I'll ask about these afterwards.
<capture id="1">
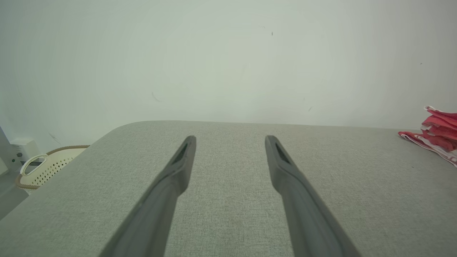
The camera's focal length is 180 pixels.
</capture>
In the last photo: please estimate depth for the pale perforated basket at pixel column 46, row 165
23 inches from the camera.

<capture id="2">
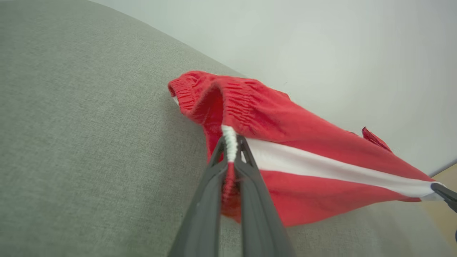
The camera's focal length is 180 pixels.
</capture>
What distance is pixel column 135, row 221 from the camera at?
Estimated at 5 inches.

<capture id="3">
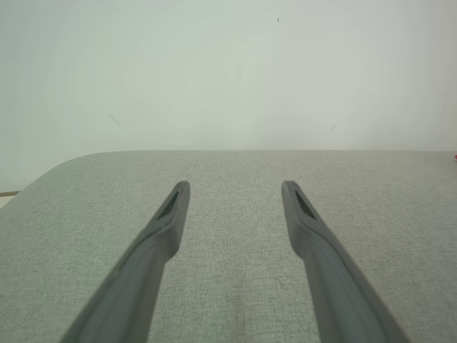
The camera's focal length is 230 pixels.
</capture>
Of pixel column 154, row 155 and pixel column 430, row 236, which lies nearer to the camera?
Pixel column 430, row 236 is closer.

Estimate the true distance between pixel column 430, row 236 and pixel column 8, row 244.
Roughly 17 inches in a straight line.

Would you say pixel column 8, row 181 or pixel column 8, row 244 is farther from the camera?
Pixel column 8, row 181 sits farther back.

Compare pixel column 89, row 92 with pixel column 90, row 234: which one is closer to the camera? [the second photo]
That's pixel column 90, row 234.

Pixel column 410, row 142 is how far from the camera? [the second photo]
The camera is 32 inches from pixel column 410, row 142.

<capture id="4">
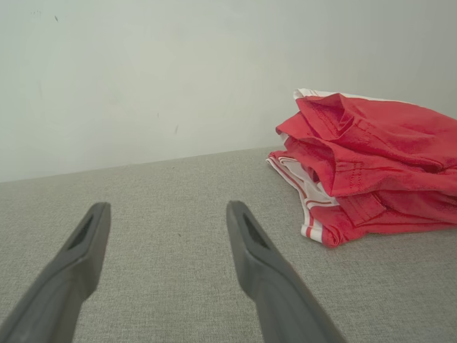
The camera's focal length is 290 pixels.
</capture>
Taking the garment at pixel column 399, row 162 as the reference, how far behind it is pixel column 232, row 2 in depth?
10 inches, approximately.

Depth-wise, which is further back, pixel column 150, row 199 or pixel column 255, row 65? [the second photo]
It's pixel column 255, row 65.

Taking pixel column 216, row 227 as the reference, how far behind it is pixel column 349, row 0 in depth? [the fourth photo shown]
10 inches, approximately.

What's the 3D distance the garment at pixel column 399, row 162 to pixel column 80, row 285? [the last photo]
I get 9 inches.

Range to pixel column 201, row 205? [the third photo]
11 inches or so.

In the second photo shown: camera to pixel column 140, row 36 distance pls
Looks like 11 inches.

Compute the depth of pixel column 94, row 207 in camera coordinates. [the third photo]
11 inches or so.

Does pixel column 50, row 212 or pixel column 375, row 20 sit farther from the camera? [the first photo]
Pixel column 375, row 20, by depth.

